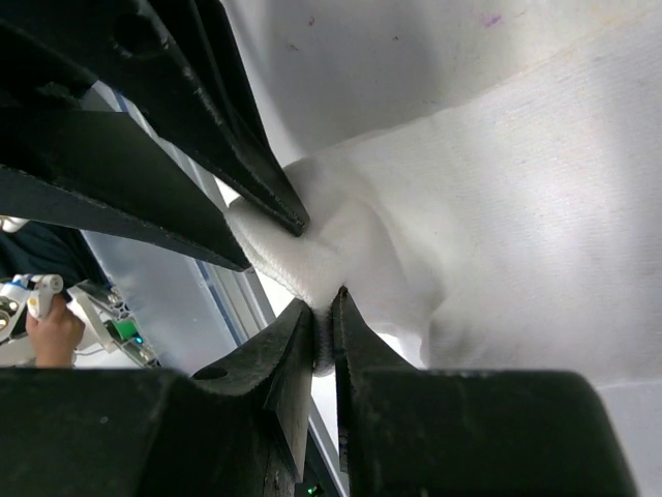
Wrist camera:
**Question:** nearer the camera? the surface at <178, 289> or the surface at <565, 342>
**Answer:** the surface at <565, 342>

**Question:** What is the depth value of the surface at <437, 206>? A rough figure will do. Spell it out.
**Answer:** fourteen centimetres

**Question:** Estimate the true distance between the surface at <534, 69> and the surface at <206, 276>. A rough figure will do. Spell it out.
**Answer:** twenty-eight centimetres

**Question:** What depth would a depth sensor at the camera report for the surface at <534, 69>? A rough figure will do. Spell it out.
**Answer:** ten centimetres

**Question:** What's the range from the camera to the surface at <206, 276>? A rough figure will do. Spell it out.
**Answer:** thirty-two centimetres

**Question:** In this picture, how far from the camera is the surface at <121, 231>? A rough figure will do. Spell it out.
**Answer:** eleven centimetres

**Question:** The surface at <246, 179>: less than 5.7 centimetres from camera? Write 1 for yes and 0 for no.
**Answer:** 0

